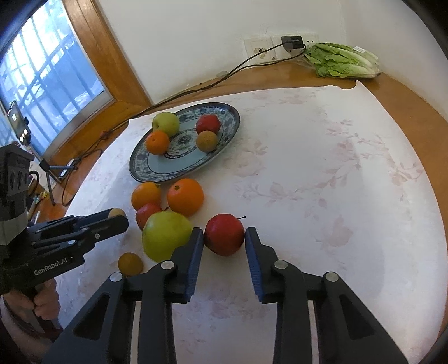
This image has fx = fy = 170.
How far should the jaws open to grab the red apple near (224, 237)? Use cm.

2.9

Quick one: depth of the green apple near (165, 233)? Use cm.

11.8

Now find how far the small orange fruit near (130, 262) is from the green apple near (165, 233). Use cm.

5.8

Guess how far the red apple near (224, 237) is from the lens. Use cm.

11.3

